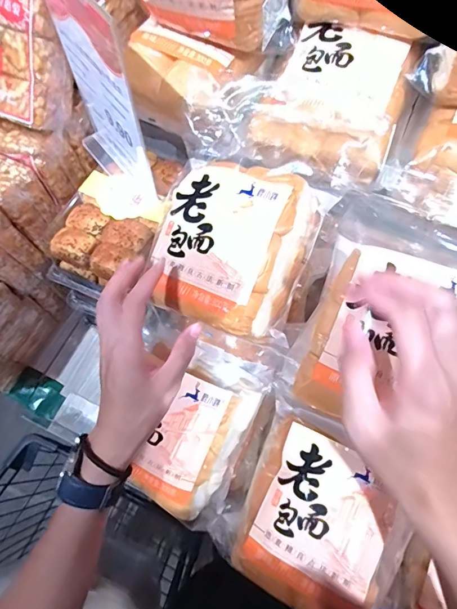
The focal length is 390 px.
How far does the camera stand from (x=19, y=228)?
497mm

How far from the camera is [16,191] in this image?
460 mm

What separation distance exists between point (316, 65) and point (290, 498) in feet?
1.438

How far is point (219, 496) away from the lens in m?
0.486

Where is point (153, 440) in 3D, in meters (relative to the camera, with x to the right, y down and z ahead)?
(-0.081, 0.147, 0.422)

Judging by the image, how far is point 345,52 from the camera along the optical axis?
1.316 feet

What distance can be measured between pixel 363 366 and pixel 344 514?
7.89 inches

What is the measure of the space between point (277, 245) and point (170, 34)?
0.270m

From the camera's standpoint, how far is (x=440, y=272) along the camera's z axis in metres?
0.338

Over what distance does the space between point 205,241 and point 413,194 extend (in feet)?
0.756

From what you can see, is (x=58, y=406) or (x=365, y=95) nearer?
(x=365, y=95)

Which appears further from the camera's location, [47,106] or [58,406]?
[58,406]

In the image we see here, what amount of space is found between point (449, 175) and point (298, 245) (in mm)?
163

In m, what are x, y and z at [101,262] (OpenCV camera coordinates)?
(-0.148, -0.049, 0.456)

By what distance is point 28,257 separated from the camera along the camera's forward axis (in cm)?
52.4

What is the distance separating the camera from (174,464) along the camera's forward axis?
420mm

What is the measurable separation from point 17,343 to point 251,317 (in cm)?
41.1

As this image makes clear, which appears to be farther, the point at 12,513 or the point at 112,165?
the point at 12,513

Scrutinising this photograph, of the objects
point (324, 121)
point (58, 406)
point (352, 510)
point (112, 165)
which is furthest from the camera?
point (58, 406)

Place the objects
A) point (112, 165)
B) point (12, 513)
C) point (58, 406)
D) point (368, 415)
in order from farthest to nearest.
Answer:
point (12, 513) > point (58, 406) > point (112, 165) > point (368, 415)

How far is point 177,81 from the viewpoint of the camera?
1.397ft

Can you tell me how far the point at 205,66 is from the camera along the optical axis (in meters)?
0.423

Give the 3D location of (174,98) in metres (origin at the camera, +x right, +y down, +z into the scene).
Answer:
(-0.060, -0.228, 0.433)
